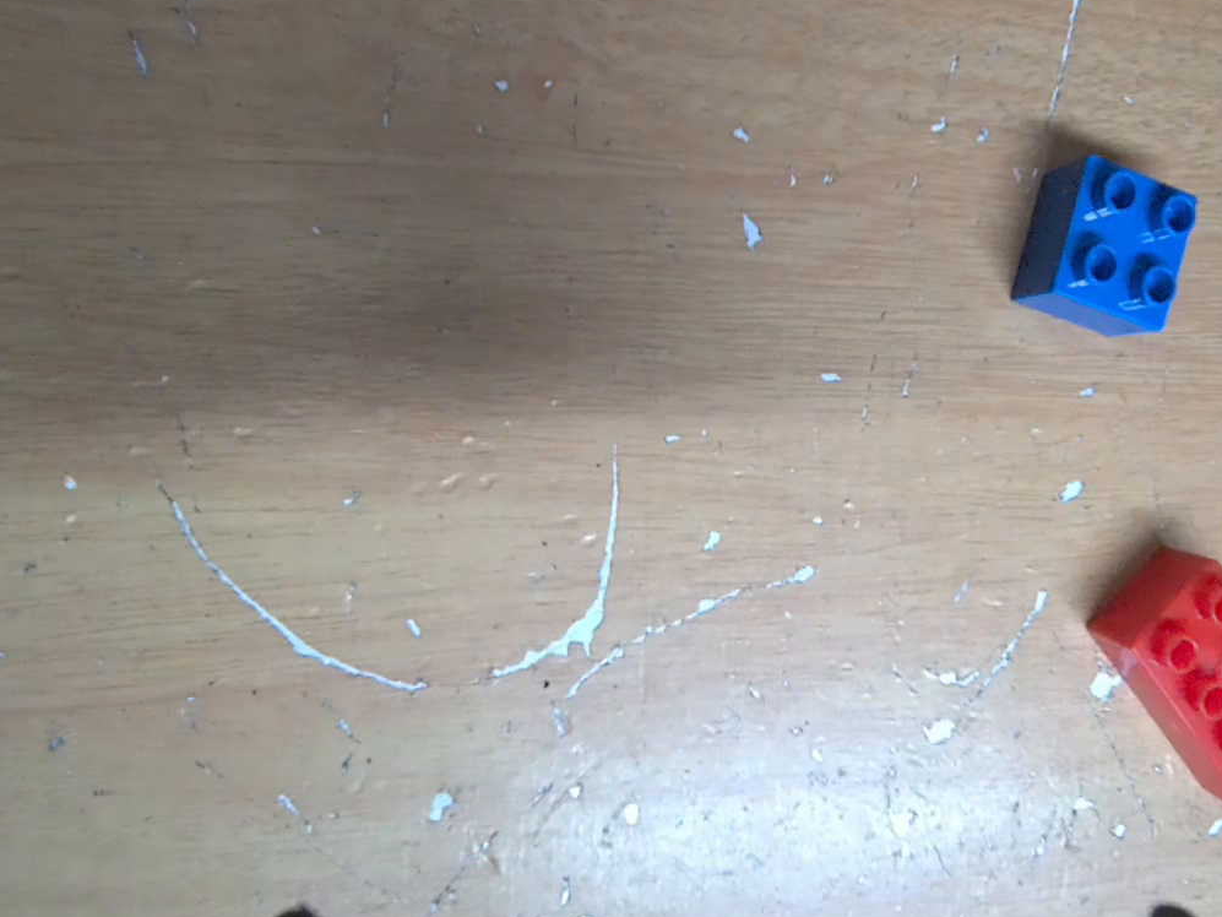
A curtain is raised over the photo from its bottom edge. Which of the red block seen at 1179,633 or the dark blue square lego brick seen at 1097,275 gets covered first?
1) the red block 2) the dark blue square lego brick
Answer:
1
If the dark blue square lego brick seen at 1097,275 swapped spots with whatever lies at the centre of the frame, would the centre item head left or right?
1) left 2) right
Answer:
2
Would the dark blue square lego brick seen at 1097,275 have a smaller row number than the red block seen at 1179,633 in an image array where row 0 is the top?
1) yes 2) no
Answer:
1
